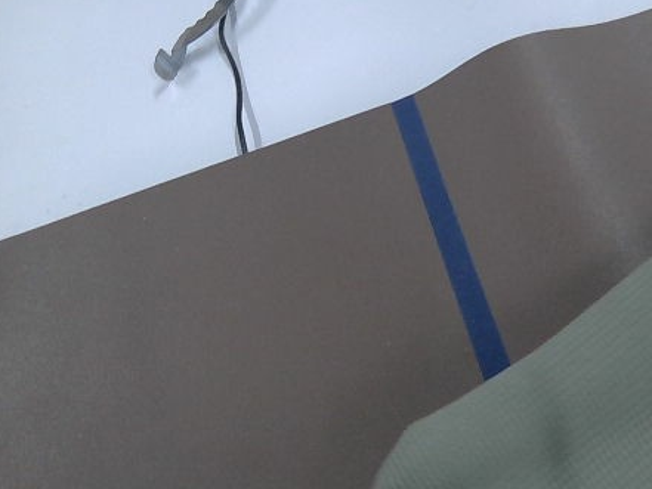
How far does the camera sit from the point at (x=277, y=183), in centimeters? Around 29.1 cm
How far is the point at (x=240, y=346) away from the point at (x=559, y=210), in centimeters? Around 12.9 cm
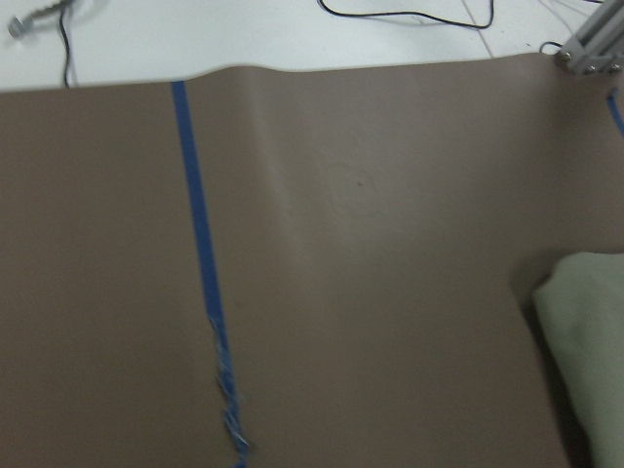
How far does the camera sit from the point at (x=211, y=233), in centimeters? Around 30.7 cm
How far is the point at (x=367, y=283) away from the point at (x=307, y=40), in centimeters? Around 36.0 cm
